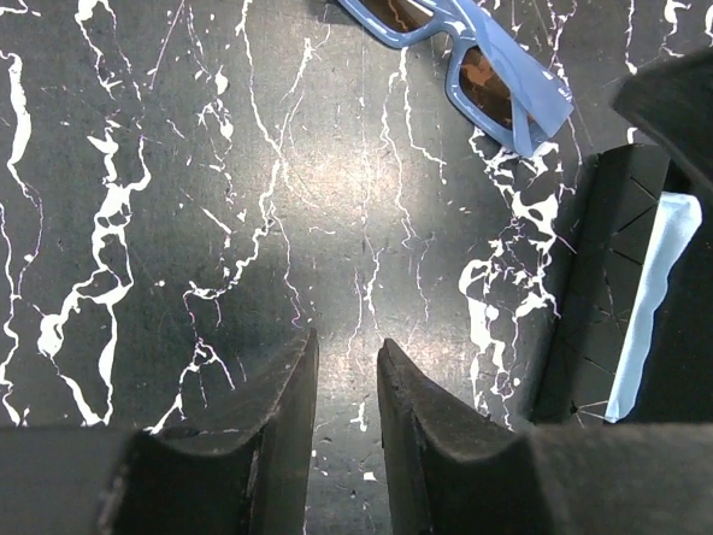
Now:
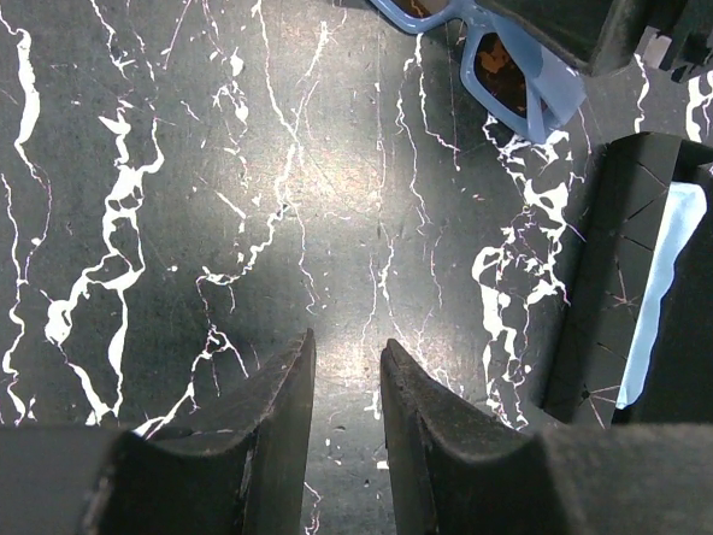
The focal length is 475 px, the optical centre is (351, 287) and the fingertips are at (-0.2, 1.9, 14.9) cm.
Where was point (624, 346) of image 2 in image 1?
[612, 361]
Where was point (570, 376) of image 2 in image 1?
[558, 390]
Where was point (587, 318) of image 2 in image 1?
[575, 332]
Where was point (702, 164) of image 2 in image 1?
[697, 174]
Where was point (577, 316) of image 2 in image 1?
[566, 330]
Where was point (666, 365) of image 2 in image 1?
[660, 379]
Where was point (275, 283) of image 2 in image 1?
[260, 297]
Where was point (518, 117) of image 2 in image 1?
[505, 129]
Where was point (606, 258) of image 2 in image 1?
[595, 272]
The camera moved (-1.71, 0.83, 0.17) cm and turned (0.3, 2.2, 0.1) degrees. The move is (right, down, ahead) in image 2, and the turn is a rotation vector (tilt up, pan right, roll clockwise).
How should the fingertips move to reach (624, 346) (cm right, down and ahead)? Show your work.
Match in image 1: (612, 361)
Lens distortion: small
Corrected for the turn = (612, 361) rotated by (-0.3, -2.2, -0.1) degrees = (589, 362)
Parallax in x = 589 - 624 = -35 px
Pixels from centre = 589 - 351 = 238 px
Depth = (focal length × move right - pixels from centre × move ahead) / parallax = (475 × (-1.71) - 238 × 0.17) / (-35) = (-812.25 - 40.46) / (-35) = -852.71 / (-35) = 24.4 cm
Right of the camera ≈ 14.3 cm
Down from the camera ≈ 3.0 cm
From the fingertips = (right, down, depth) - fingertips = (14.3, 3.0, 24.4) - (-0.2, 1.9, 14.9) = (14.5, 1.1, 9.5) cm
Between the fingers? no
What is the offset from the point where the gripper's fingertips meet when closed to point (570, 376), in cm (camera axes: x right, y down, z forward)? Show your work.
Match in image 1: (558, 390)
Lens distortion: small
Corrected for the turn = (558, 390) rotated by (-0.3, -2.2, -0.1) degrees = (537, 391)
Parallax in x = 537 - 570 = -33 px
Pixels from centre = 537 - 351 = 186 px
Depth = (focal length × move right - pixels from centre × move ahead) / parallax = (475 × (-1.71) - 186 × 0.17) / (-33) = (-812.25 - 31.62) / (-33) = -843.87 / (-33) = 25.6 cm
Right of the camera = (x - centre x) × depth / focal length = (570 - 351) × 25.6 / 475 = 11.8 cm
Down from the camera = (y - centre y) × depth / focal length = (376 - 287) × 25.6 / 475 = 4.8 cm
From the fingertips = (right, down, depth) - fingertips = (11.8, 4.8, 25.6) - (-0.2, 1.9, 14.9) = (12.0, 2.9, 10.7) cm
Between the fingers? no
